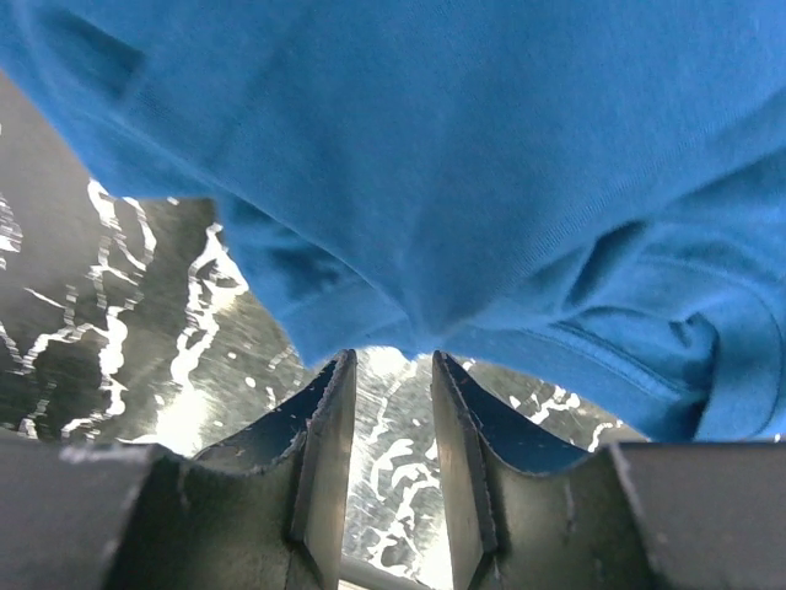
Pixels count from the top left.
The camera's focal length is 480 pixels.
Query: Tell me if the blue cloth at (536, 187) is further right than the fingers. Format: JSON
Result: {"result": true}
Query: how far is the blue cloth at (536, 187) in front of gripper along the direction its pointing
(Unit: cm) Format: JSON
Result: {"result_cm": 1.0}
